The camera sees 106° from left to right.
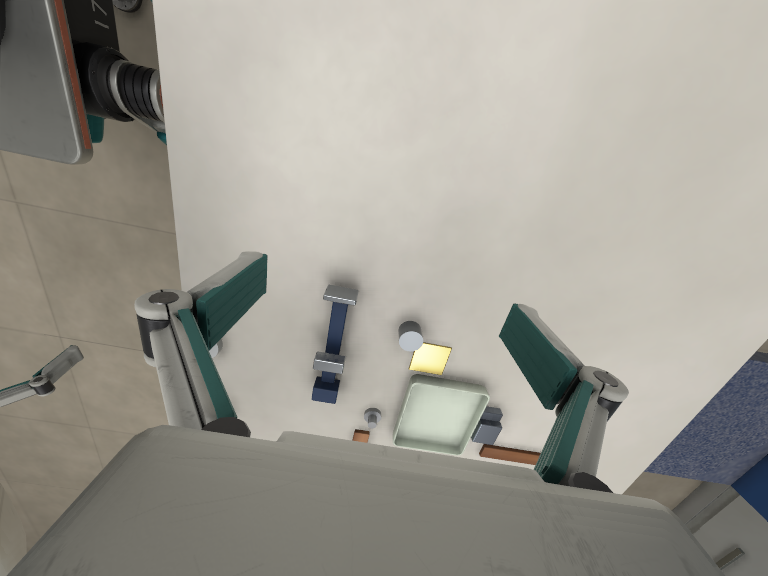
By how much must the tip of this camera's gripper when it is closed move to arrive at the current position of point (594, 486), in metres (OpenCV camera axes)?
(0.039, 0.035, -0.114)

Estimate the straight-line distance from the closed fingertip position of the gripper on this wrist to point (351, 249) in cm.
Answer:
19.4

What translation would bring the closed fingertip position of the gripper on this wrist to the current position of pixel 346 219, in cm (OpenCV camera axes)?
(-4.7, -8.6, 16.6)

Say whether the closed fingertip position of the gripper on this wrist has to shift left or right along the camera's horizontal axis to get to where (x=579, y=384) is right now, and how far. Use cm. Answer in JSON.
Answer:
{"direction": "right", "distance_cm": 7.4}

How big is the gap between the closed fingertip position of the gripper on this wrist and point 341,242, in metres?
0.196

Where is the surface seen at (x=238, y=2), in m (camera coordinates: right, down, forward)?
(-0.130, -0.255, 0.258)

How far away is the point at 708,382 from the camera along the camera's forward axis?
0.435 m

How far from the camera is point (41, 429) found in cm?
155.6

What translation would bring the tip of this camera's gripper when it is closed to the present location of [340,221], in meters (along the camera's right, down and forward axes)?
(-0.055, -0.083, 0.167)

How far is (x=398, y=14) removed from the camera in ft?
0.853

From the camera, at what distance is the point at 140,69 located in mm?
475

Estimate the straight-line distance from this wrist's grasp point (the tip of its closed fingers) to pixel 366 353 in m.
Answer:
0.266

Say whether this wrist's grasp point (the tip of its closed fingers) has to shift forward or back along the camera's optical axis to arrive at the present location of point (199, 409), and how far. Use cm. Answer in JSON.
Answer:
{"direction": "back", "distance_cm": 10.0}

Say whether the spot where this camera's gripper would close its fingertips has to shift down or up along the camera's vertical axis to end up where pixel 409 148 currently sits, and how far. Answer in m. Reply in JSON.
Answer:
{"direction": "up", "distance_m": 0.153}

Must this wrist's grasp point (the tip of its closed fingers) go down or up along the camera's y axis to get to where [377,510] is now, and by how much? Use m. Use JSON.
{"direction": "down", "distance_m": 0.027}

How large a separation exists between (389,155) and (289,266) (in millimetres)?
179

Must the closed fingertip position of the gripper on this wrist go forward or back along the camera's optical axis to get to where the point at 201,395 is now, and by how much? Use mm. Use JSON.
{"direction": "back", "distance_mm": 99}

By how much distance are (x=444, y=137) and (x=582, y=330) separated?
31.8 cm

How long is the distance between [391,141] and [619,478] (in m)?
0.703

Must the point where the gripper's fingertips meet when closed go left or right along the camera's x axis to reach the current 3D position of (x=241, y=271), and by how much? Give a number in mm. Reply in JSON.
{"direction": "left", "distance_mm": 71}
